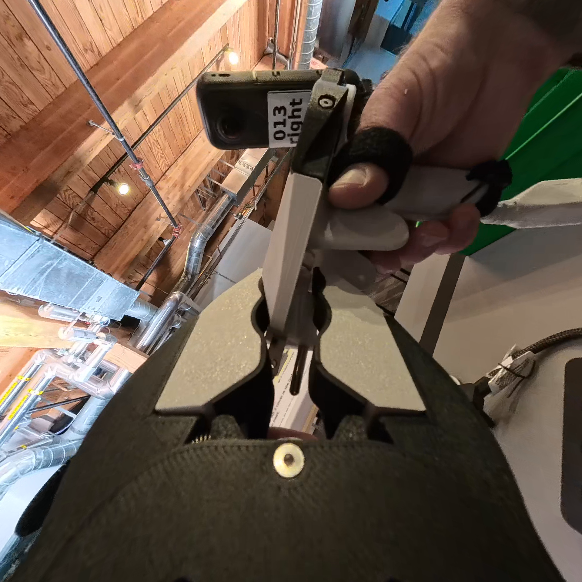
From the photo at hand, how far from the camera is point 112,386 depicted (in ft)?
8.38

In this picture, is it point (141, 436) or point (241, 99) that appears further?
point (241, 99)

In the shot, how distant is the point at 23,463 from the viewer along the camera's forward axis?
2.07m

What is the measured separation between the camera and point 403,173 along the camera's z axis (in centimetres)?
10.8

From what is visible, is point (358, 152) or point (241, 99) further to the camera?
point (241, 99)

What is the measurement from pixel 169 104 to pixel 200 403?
353.4 centimetres

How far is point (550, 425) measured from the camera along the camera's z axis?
212 millimetres

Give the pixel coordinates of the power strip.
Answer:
[284,397]

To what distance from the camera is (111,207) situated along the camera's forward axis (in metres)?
2.61

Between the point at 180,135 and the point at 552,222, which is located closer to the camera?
the point at 552,222

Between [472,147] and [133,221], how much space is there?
343.6 centimetres

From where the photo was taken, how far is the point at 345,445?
0.168 ft

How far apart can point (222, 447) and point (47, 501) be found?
1.89 meters

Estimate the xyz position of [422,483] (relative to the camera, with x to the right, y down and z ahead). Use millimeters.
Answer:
(25, 36, 46)

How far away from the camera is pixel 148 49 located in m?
1.94

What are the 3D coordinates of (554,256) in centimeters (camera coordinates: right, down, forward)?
(30.9, -4.1, 28.7)

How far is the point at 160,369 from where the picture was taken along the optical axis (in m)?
0.07

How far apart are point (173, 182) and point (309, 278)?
355.4 centimetres
